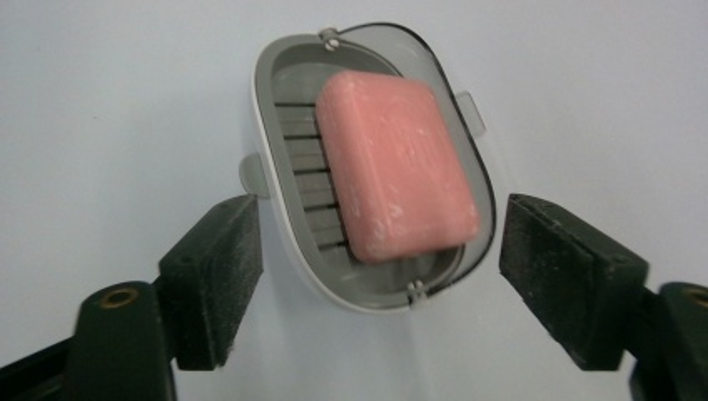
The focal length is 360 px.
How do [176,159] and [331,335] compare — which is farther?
[176,159]

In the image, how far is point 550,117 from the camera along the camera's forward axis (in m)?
0.214

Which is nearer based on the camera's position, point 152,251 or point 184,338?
point 184,338

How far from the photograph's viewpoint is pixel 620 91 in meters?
0.220

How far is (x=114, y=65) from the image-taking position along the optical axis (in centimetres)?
22.0

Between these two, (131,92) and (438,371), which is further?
(131,92)

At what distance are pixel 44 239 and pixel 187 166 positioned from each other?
8.1 cm

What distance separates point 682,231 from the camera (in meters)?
0.193

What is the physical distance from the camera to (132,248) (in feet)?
0.615

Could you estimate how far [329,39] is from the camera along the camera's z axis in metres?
0.162

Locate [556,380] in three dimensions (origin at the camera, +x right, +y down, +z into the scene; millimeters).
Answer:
(97, 86, 171)

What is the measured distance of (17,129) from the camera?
0.206m

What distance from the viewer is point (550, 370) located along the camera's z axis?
0.172 m

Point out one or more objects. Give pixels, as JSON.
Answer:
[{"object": "oval grey soap dish", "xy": [276, 101]}]

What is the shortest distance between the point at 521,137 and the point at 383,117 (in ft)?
0.352

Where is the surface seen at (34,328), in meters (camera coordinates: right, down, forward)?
(-0.156, 0.063, 0.176)

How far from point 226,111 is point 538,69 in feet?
0.628

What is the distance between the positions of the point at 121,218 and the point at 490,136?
209mm
